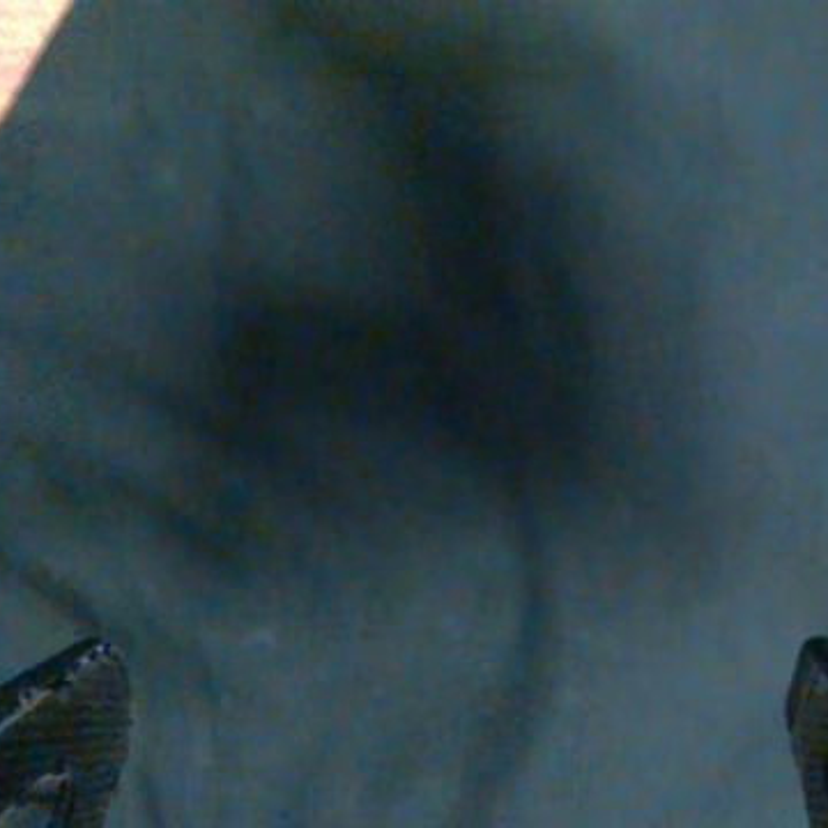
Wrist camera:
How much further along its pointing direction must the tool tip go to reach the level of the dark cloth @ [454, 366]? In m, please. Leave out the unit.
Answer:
0.127
